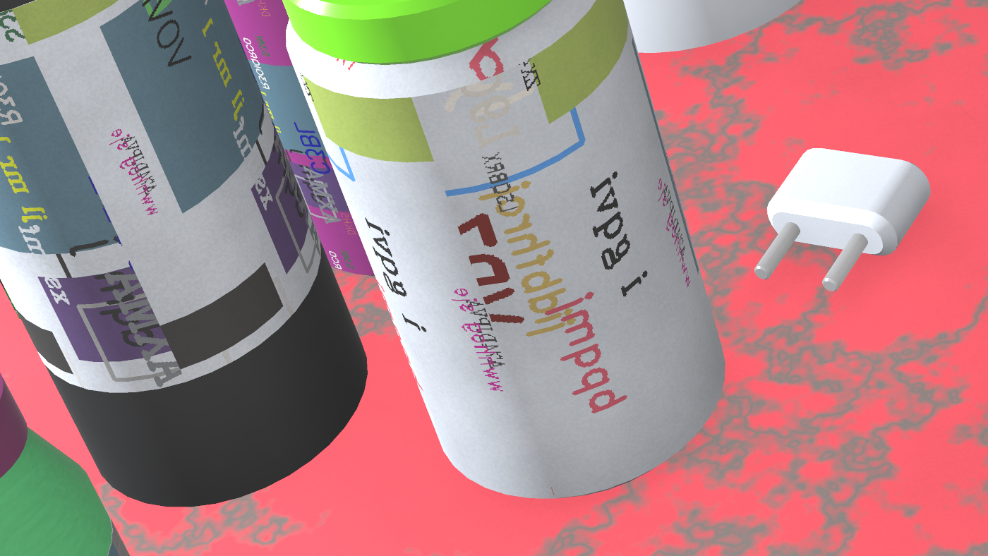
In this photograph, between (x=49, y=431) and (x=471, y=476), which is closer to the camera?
(x=471, y=476)

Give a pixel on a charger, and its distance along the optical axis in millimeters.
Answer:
[844,208], 628 millimeters

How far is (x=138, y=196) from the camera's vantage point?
572mm

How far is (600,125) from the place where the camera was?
0.54 metres

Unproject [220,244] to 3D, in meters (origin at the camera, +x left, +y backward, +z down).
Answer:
(0.064, -0.589, -0.008)

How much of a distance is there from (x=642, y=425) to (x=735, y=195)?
0.11 m

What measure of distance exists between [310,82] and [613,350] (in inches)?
3.66

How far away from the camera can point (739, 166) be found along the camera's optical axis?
2.221 ft

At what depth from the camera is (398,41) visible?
512mm

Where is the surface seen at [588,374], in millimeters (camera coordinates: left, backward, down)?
(-21, -566, 22)

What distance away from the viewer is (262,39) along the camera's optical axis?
0.63 metres

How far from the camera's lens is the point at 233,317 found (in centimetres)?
60.0

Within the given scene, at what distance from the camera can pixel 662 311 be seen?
22.44 inches

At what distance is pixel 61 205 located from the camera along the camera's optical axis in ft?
1.87

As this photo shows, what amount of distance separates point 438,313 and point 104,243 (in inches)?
3.17

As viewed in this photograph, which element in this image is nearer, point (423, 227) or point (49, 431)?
point (423, 227)

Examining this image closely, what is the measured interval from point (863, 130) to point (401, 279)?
17.0 centimetres

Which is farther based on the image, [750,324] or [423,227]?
[750,324]
